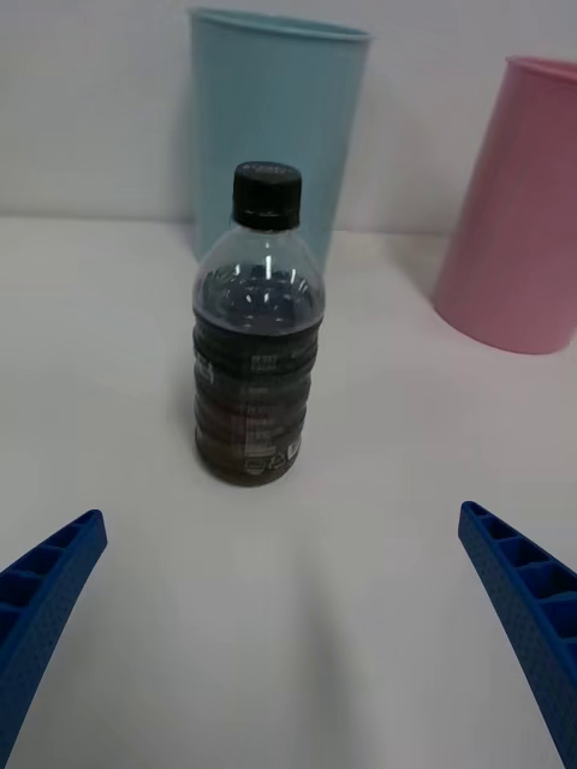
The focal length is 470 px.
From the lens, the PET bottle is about 23.2 cm away.
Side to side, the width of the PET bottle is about 6.5 cm.
